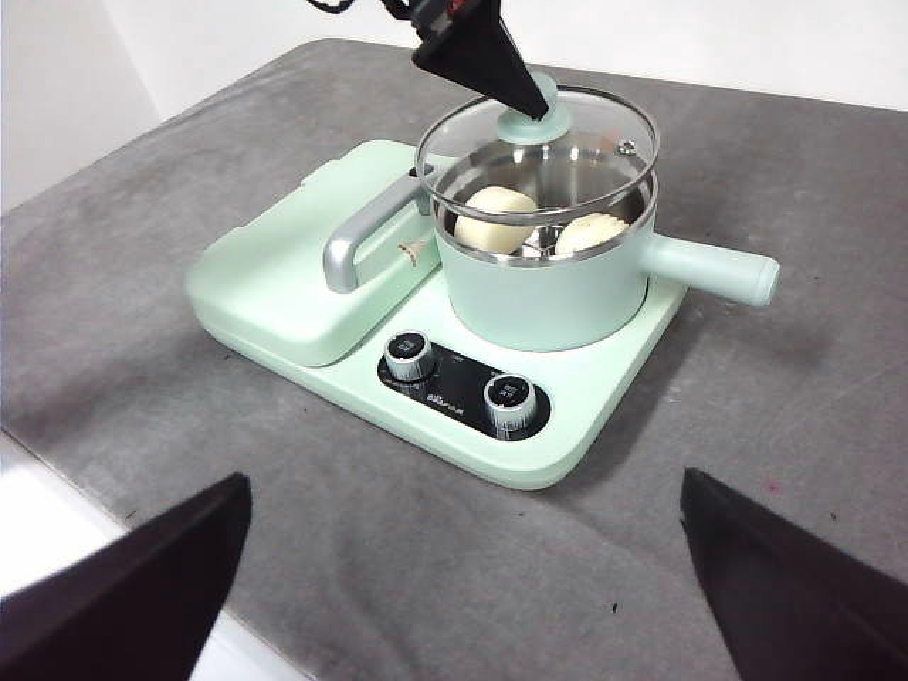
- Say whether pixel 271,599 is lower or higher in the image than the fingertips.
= lower
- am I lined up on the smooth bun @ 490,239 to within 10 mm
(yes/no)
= no
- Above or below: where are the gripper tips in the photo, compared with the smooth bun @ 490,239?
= below
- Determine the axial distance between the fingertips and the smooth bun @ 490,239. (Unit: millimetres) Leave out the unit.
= 326
